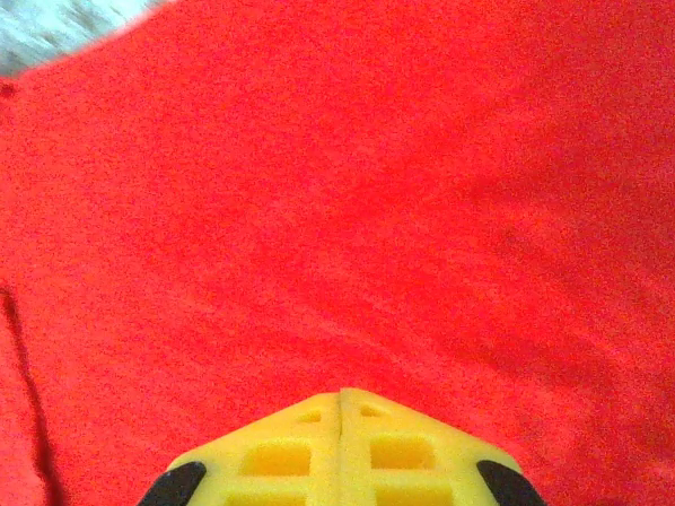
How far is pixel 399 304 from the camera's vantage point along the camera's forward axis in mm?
156

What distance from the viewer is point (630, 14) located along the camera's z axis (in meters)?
0.121

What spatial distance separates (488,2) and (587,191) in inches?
2.62

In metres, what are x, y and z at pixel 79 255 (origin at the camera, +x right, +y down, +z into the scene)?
(-0.140, 0.002, 0.237)

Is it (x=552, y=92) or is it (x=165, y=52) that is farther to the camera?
(x=165, y=52)

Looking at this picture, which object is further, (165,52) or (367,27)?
(165,52)

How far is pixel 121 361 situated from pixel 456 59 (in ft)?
0.687

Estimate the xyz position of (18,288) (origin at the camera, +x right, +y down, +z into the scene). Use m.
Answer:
(-0.194, 0.022, 0.264)

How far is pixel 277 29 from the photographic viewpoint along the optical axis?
0.562 feet

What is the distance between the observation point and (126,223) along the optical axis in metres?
0.218

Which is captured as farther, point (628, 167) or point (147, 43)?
point (147, 43)

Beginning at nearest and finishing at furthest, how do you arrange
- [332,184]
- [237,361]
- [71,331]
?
[332,184], [237,361], [71,331]

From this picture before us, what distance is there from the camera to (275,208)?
176mm

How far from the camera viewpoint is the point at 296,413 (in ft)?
0.264

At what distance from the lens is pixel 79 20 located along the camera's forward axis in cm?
22.7

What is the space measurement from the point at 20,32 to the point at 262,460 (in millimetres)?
296

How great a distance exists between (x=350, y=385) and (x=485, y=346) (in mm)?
53

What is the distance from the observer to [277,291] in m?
0.178

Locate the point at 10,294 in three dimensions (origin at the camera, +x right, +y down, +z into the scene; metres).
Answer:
(-0.201, 0.025, 0.267)

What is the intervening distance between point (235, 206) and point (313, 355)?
0.070 metres

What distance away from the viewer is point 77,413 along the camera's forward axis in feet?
0.802

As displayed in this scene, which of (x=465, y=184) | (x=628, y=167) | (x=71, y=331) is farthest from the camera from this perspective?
(x=71, y=331)
